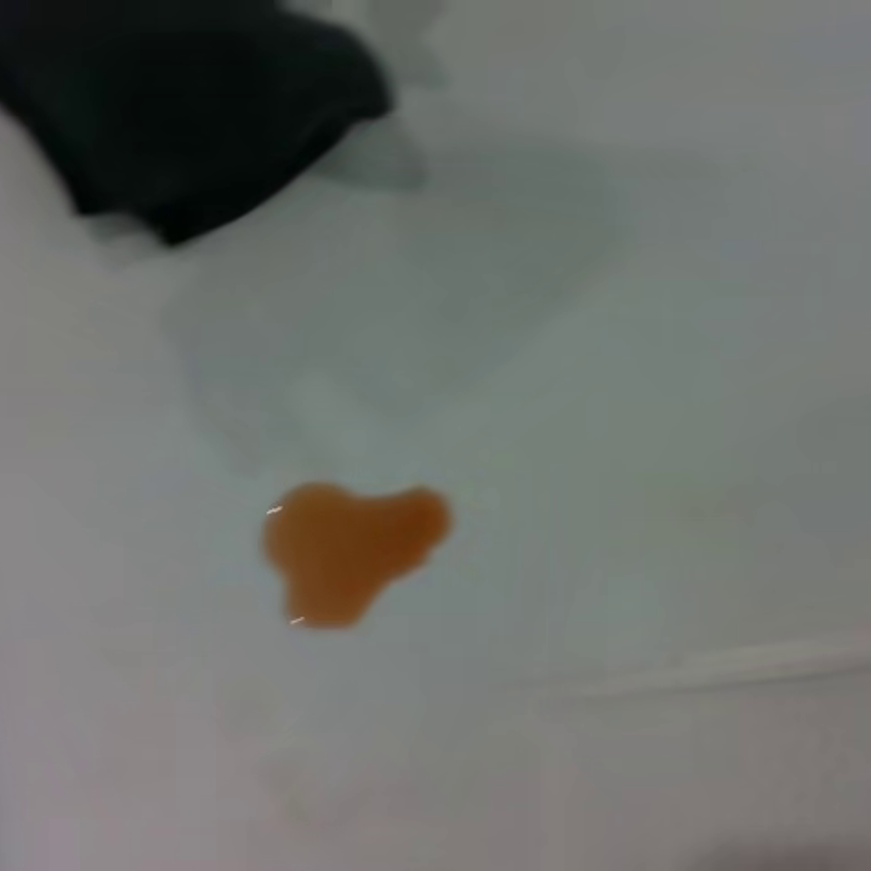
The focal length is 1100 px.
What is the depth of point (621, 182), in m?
0.32
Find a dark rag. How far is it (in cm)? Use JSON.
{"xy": [162, 89], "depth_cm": 28.8}
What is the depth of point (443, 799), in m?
0.24
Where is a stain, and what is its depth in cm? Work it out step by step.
Location: (352, 545)
Edge pixels: (265, 555), (429, 555)
Size in pixels = 429 − 265 = 164 px
Real size ≈ 3.9 cm
Depth = focal length × real size ÷ size in pixels = 1100 × 3.9 ÷ 164 = 26.2 cm
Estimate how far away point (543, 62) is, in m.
0.33
